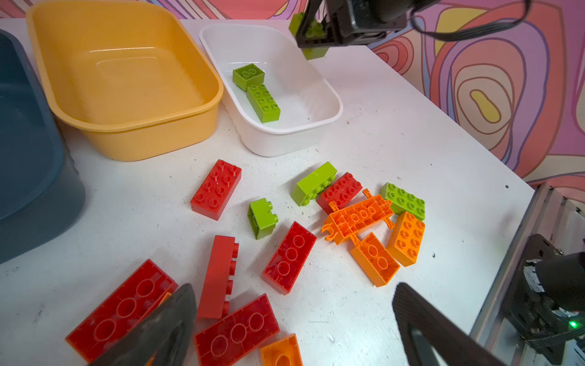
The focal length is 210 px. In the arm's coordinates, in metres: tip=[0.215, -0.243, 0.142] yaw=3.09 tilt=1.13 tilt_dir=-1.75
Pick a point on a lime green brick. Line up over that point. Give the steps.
Lime green brick: at (263, 220)
Spot straight below the gripper: (257, 321)
Offset right in the picture ~ -0.004 m
Offset up in the picture ~ 0.084 m
Picture right, in the arm's axes = (cos(yaw), sin(yaw)) = (cos(3.09), sin(3.09)) = (-0.999, 0.052)
Picture up, in the arm's axes = (-sin(yaw), cos(yaw)) = (-0.052, -0.999)
Move = offset right * picture right + offset up * picture up = -0.004 * (-0.999, 0.052) + 0.084 * (-0.052, -0.999) = (0.000, -0.084) m
New position = tip + move = (0.215, -0.243) + (0.000, -0.084) = (0.215, -0.327) m
Distance to move = sqrt(0.000**2 + (-0.084)**2) = 0.084 m
Already lined up (within 0.02 m)? 0.084 >= 0.02, so no
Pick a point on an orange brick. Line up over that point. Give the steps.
Orange brick: at (403, 247)
Spot straight below the gripper: (257, 321)
Offset right in the picture ~ 0.174 m
Offset up in the picture ~ 0.075 m
Picture right, in the arm's axes = (cos(yaw), sin(yaw)) = (cos(3.09), sin(3.09)) = (-0.999, 0.052)
Picture up, in the arm's axes = (-sin(yaw), cos(yaw)) = (-0.052, -0.999)
Move = offset right * picture right + offset up * picture up = 0.174 * (-0.999, 0.052) + 0.075 * (-0.052, -0.999) = (-0.178, -0.066) m
New position = tip + move = (0.215, -0.243) + (-0.178, -0.066) = (0.037, -0.309) m
Distance to move = sqrt((-0.178)**2 + (-0.066)**2) = 0.190 m
Already lined up (within 0.02 m)? 0.190 >= 0.02, so no
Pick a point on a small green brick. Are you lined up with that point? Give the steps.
Small green brick: at (317, 181)
Spot straight below the gripper: (257, 321)
Offset right in the picture ~ 0.062 m
Offset up in the picture ~ 0.144 m
Picture right, in the arm's axes = (cos(yaw), sin(yaw)) = (cos(3.09), sin(3.09)) = (-0.999, 0.052)
Picture up, in the arm's axes = (-sin(yaw), cos(yaw)) = (-0.052, -0.999)
Move = offset right * picture right + offset up * picture up = 0.062 * (-0.999, 0.052) + 0.144 * (-0.052, -0.999) = (-0.069, -0.141) m
New position = tip + move = (0.215, -0.243) + (-0.069, -0.141) = (0.146, -0.384) m
Distance to move = sqrt((-0.069)**2 + (-0.141)**2) = 0.157 m
Lined up (within 0.02 m)? 0.157 >= 0.02, so no
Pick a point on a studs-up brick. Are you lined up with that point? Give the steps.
Studs-up brick: at (210, 200)
Spot straight below the gripper: (257, 321)
Offset right in the picture ~ -0.062 m
Offset up in the picture ~ 0.103 m
Picture right, in the arm's axes = (cos(yaw), sin(yaw)) = (cos(3.09), sin(3.09)) = (-0.999, 0.052)
Picture up, in the arm's axes = (-sin(yaw), cos(yaw)) = (-0.052, -0.999)
Move = offset right * picture right + offset up * picture up = -0.062 * (-0.999, 0.052) + 0.103 * (-0.052, -0.999) = (0.057, -0.106) m
New position = tip + move = (0.215, -0.243) + (0.057, -0.106) = (0.272, -0.349) m
Distance to move = sqrt(0.057**2 + (-0.106)**2) = 0.120 m
Lined up (within 0.02 m)? 0.120 >= 0.02, so no
